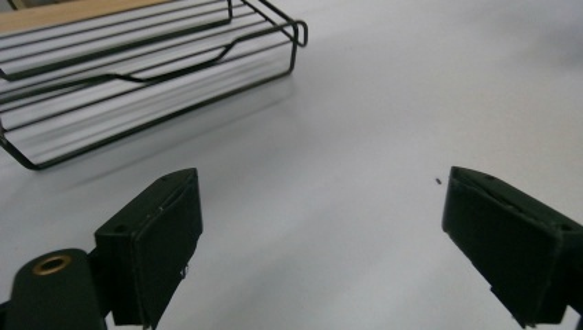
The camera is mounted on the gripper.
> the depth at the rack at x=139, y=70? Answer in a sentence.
The z-distance from the camera to the rack at x=139, y=70 is 25.4 centimeters.
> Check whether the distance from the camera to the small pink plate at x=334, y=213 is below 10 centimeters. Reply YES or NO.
No small pink plate in view, so I can't say.
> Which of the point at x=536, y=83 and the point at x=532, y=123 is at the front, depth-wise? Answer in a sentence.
Comparing the point at x=536, y=83 and the point at x=532, y=123, the smaller distance from the camera belongs to the point at x=532, y=123.
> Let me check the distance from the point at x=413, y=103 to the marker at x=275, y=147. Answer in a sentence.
I don't see a marker.
